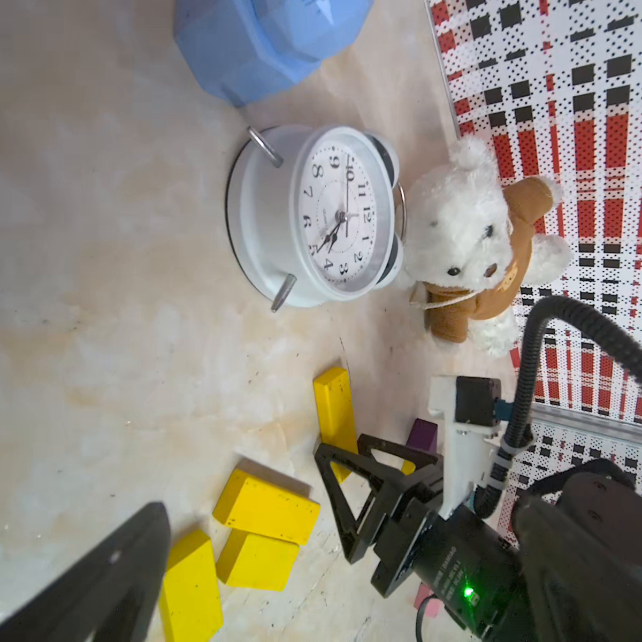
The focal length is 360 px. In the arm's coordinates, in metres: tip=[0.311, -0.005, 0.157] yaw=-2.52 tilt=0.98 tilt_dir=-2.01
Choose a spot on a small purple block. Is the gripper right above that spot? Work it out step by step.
Small purple block: pixel (421, 436)
Where the gripper would land: (121, 416)
Error right in the image ≈ 0.314 m
Error up in the image ≈ -0.099 m
Image right, in the arm's axes = (cos(yaw), sin(yaw)) = (cos(-2.52), sin(-2.52)) = (-0.813, -0.582)
Image up, in the arm's axes = (-sin(yaw), cos(yaw)) = (0.582, -0.813)
Move = error right · image right + error up · image up = 0.314 · (-0.813, -0.582) + (-0.099) · (0.582, -0.813) = (-0.313, -0.102) m
Target = tip + move = (0.311, -0.005) + (-0.313, -0.102) = (-0.002, -0.107) m
Length of the move = √((-0.313)² + (-0.102)²) = 0.329 m
Lined up (within 0.02 m)? 0.329 ≥ 0.02, so no
